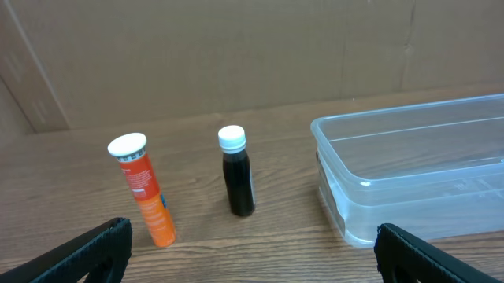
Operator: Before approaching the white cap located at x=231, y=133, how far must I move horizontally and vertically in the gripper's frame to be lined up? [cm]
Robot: 2.3 to the left, 4.2 down
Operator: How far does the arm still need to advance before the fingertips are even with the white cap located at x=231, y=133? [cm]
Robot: 18.5
